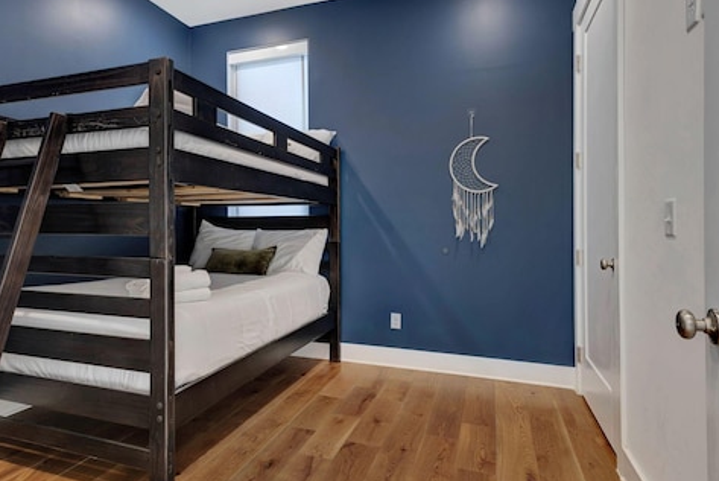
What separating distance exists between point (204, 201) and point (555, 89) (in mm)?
2527

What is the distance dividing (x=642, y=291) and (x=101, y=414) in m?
2.06

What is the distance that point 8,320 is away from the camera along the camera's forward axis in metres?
1.44

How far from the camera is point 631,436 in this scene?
71.8 inches

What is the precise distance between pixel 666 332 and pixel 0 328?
2179 mm

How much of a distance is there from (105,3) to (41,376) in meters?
2.49

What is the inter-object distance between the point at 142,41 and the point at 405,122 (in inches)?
81.5

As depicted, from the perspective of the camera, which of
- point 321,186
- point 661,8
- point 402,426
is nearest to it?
point 661,8

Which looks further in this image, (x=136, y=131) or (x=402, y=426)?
(x=402, y=426)

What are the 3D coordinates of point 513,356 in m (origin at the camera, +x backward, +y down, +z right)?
(-3.06, 0.77, 1.01)

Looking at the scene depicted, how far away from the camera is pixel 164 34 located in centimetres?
342

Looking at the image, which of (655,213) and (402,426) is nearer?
(655,213)

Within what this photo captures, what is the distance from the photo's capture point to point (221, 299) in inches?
81.0

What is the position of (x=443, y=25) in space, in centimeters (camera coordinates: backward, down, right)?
(-316, -154, 58)

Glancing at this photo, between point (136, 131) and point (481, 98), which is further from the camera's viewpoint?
point (481, 98)

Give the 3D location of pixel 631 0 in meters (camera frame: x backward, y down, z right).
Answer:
(-1.75, -0.92, 1.03)

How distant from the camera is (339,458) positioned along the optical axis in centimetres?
198

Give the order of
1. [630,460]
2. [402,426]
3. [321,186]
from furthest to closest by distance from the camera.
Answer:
[321,186], [402,426], [630,460]

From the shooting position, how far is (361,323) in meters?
3.37

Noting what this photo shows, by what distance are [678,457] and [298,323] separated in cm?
190

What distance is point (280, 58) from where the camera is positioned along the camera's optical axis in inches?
144

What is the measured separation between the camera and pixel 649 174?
5.19 feet

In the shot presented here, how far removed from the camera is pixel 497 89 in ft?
10.1
